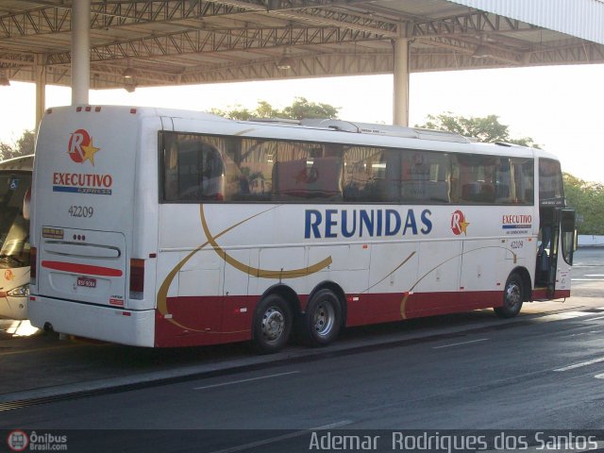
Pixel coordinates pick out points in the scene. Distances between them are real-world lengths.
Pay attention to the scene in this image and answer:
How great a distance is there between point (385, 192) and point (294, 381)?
503 centimetres

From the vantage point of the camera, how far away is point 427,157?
685 inches

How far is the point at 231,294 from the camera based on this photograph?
549 inches

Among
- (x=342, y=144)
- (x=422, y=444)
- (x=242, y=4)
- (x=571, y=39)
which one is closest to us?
(x=422, y=444)

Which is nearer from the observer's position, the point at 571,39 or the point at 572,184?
the point at 571,39

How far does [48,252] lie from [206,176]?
255cm

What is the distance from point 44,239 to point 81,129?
172cm

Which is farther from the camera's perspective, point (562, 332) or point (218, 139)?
point (562, 332)

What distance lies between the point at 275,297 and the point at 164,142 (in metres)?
3.14

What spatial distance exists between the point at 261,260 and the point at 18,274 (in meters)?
4.18

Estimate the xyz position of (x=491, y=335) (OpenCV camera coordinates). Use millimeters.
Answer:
(3417, 1968, 17359)

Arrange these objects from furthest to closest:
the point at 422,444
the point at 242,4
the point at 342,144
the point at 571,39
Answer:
the point at 571,39 → the point at 242,4 → the point at 342,144 → the point at 422,444

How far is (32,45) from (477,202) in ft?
89.2

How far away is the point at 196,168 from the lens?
13492mm

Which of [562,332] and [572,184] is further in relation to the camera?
[572,184]

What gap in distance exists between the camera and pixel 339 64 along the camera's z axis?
130 feet

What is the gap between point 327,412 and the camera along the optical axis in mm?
10531

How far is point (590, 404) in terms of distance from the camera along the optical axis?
11.0 m

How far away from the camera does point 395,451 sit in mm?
8820

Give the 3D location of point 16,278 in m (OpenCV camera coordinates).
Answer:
(-4.62, 0.85, 15.57)

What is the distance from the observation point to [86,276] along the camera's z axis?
13320 millimetres

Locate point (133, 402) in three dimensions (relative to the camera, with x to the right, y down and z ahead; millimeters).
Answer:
(-1932, 2018, 11023)

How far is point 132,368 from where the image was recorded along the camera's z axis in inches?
529
